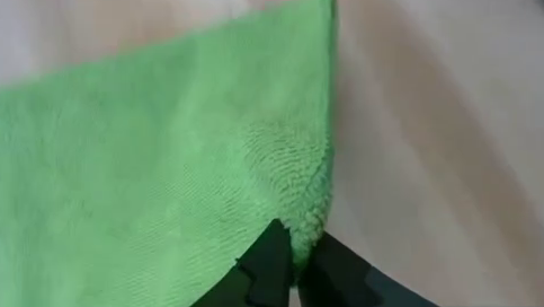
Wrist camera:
(1) Can you tell me whether point (90, 49) or point (210, 234) is closer to the camera?
[1] point (90, 49)
[2] point (210, 234)
Solution: 2
(2) please estimate depth for point (2, 38)
[1] 22.2 cm
[2] 14.1 cm
Solution: 1
(3) If I'm looking through this camera, how far away is point (18, 72)?
[1] 21.5 cm
[2] 34.8 cm
[3] 56.3 cm
Solution: 1
(4) Guess how far point (251, 102) is from the lens.
[1] 4.0 cm
[2] 8.8 cm
[3] 41.6 cm
[4] 19.1 cm
Solution: 4
(5) I want to know how far point (188, 159) is from the camera.
[1] 3.1 cm
[2] 10.3 cm
[3] 5.6 cm
[4] 18.8 cm
Solution: 4
(6) I'm wondering how far point (210, 234) is from point (18, 72).
[1] 27.9 cm
[2] 15.5 cm
Solution: 2
(7) At what distance from the camera does point (393, 3) appear?
[1] 4.8 cm
[2] 20.6 cm
[3] 10.0 cm
[4] 2.3 cm
Solution: 2
